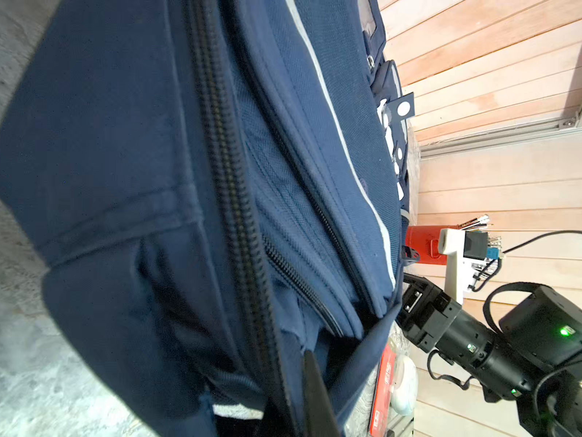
The picture puts the surface at x=391, y=361 at a depth of 494 millimeters.
In terms of distance to the camera, between the surface at x=567, y=176 and the surface at x=401, y=163 the larger belongs to the surface at x=567, y=176.
Seen from the camera, the surface at x=120, y=411 lies at a depth of 141 millimeters.
The surface at x=474, y=67 sits 567 millimeters from the camera.
The surface at x=474, y=67 and the surface at x=356, y=324 sit about 705 millimeters from each other.
Seen from the camera, the surface at x=356, y=324 lies at a depth of 124 millimeters.
The estimated depth of the surface at x=379, y=87 from the camera is 279 millimeters.
